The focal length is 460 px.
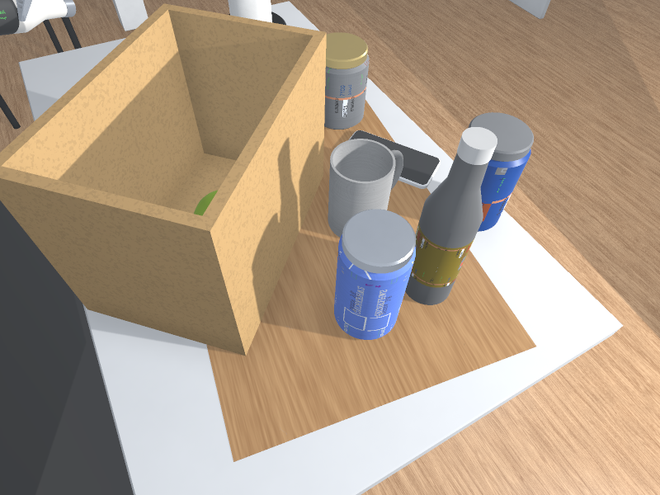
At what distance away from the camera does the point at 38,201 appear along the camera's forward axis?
0.371m

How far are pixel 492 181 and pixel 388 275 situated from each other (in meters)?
0.214

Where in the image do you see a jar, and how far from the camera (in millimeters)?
(373,272), 415 millimeters

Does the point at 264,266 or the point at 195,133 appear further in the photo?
the point at 195,133

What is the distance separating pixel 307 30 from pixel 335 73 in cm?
15.8

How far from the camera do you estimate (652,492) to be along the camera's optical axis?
3.982 ft

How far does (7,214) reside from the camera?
1.021 metres

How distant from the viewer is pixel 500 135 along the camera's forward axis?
53.0 centimetres

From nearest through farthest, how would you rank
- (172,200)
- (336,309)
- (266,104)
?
(336,309) < (266,104) < (172,200)

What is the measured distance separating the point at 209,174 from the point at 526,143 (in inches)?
17.01

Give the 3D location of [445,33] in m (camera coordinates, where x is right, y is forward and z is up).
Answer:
(0.669, 2.635, 1.236)

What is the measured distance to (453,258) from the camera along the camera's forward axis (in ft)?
1.568

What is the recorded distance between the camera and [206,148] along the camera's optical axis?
2.271 ft

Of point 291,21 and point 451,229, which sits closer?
point 451,229

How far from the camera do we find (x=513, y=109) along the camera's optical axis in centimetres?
221.5

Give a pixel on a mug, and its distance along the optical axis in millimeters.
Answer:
[360, 167], 605 millimeters

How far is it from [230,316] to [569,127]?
218.8 centimetres

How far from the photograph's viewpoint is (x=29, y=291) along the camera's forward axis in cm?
94.8

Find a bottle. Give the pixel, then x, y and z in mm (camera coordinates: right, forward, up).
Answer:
[450,220], at (116, 438, 26)

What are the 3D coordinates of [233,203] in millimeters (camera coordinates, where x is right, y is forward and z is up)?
(-77, 365, 35)
